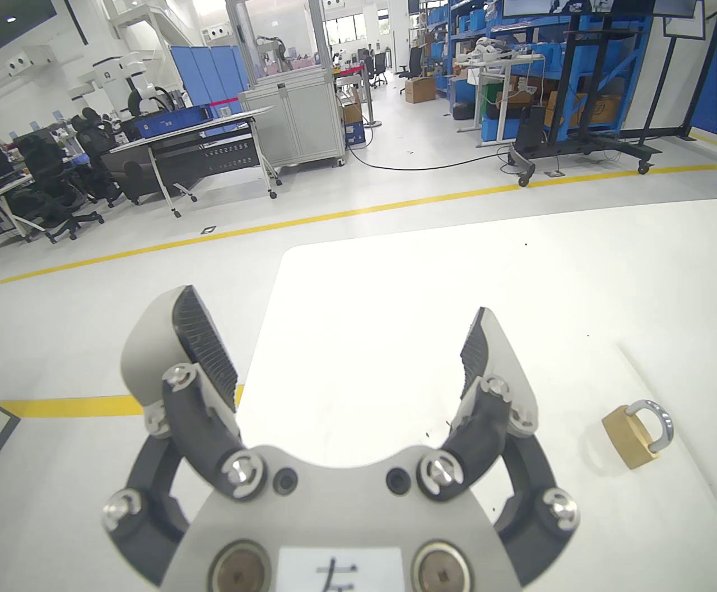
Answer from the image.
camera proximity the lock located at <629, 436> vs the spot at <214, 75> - The lock located at <629, 436>.
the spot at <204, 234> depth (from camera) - 214 cm.
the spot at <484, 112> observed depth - 270 cm.
